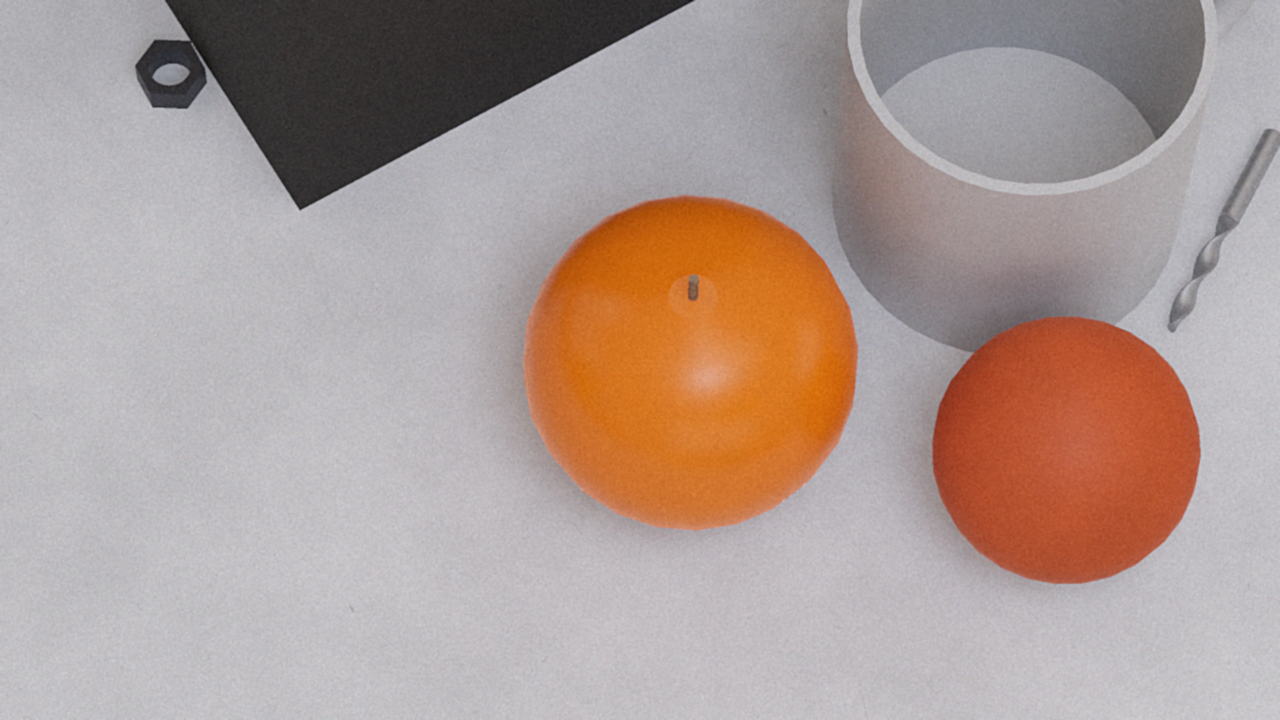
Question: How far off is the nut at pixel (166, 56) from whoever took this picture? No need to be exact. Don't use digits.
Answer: five feet

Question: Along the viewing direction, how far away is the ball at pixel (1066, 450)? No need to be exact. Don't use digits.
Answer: four feet

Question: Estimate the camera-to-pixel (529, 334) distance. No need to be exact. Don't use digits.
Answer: four feet

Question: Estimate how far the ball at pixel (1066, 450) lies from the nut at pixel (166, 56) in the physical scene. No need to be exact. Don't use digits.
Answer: one foot

